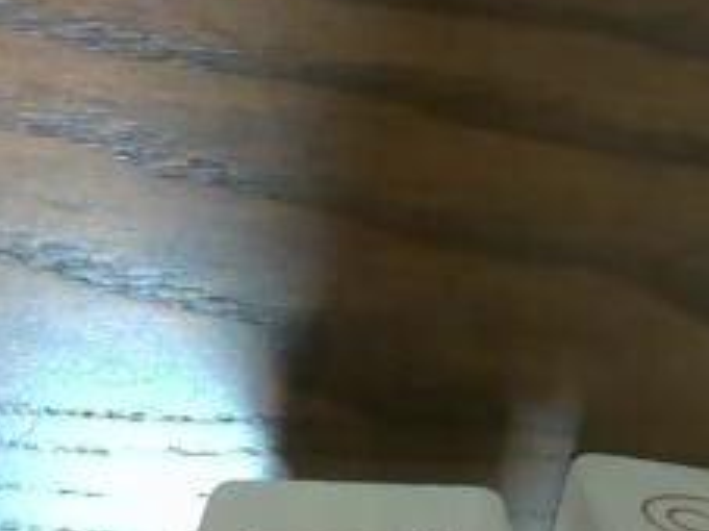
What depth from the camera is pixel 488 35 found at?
0.108m

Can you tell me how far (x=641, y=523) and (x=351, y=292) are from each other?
1.56 inches

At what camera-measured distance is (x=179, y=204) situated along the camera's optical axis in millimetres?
114

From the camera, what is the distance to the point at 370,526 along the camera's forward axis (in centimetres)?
9.2

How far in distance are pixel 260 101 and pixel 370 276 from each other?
23 mm

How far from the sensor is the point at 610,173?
0.111m

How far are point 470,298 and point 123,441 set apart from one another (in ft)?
0.147

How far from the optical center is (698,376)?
0.116 meters

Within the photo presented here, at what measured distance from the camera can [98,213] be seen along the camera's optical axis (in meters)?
0.114

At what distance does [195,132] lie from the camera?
0.367 feet

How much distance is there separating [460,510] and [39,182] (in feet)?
0.193

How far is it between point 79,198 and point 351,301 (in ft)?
0.108

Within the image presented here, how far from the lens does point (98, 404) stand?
0.392 ft

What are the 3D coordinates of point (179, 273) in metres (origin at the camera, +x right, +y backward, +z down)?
(-0.020, -0.116, 0.001)

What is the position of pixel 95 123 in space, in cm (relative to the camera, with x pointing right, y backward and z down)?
(-2.9, -11.2, -1.6)

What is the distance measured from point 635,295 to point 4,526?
0.266ft

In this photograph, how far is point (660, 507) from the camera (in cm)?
10.6

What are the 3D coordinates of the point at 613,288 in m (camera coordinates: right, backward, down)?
(0.029, -0.114, 0.003)
